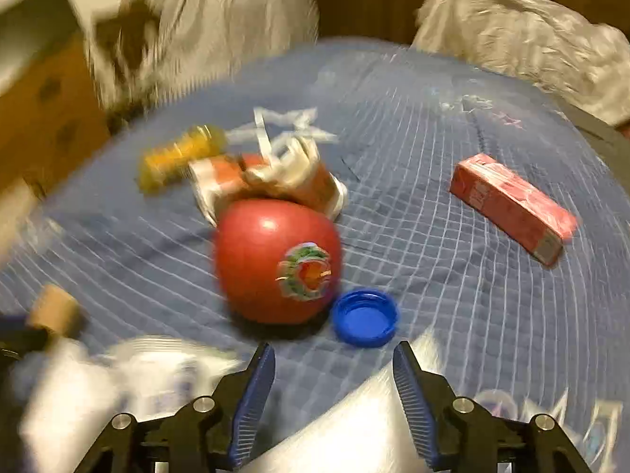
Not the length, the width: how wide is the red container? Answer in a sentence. Side to side, the width of the red container is about 7.8cm.
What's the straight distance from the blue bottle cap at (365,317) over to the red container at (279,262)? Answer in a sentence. The vector from the blue bottle cap to the red container has a length of 7.0cm.
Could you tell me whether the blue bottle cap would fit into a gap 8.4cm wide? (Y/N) Y
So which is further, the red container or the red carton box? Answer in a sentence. Between the red container and the red carton box, the more distant from the lens is the red carton box.
